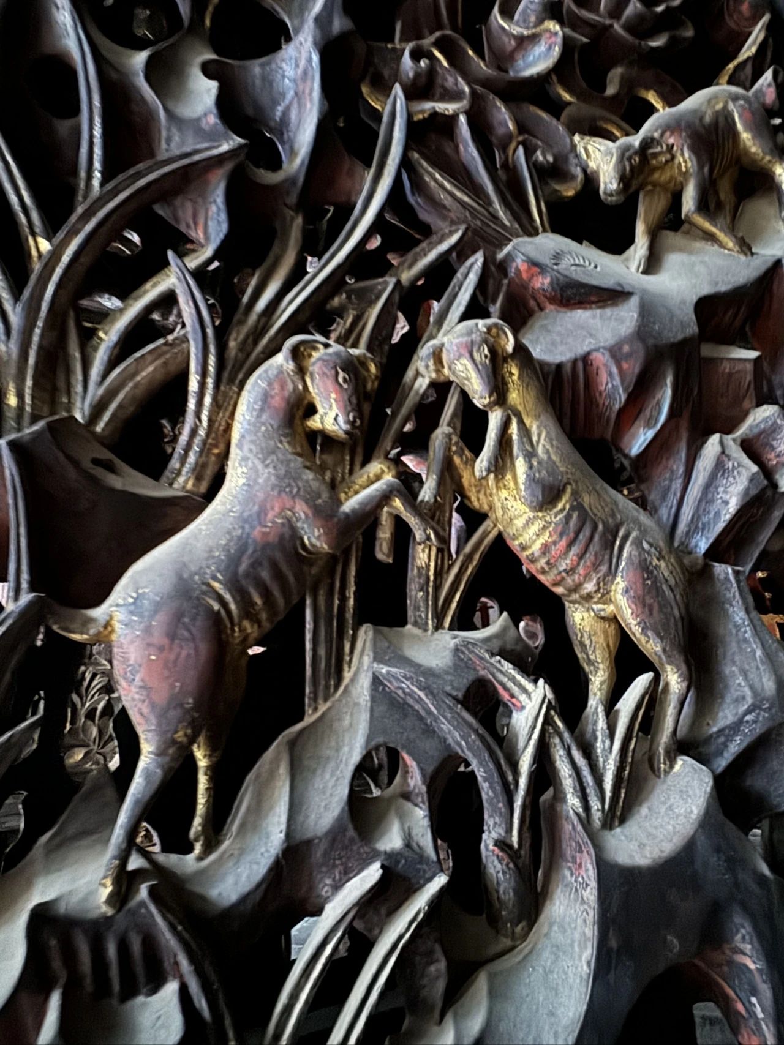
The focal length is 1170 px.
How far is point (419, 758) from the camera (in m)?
0.329
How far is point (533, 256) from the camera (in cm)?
38.7
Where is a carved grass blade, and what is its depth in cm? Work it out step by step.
Position in the image: (309, 288)
Endpoints: (189, 488), (402, 96)
Apparent span = √((402 - 189)² + (488 - 96)²) = 446 px
Actual span ≈ 14.1 cm
Distance = focal length · actual span / apparent span = 1170 · 14.1 / 446 = 37.0 cm
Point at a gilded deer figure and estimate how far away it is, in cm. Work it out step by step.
Position in the image: (233, 576)
Endpoints: (103, 906), (350, 350)
Apparent span = √((350 - 103)² + (906 - 350)²) = 608 px
Actual span ≈ 16.5 cm
Distance = focal length · actual span / apparent span = 1170 · 16.5 / 608 = 31.8 cm
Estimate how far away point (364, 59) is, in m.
0.411
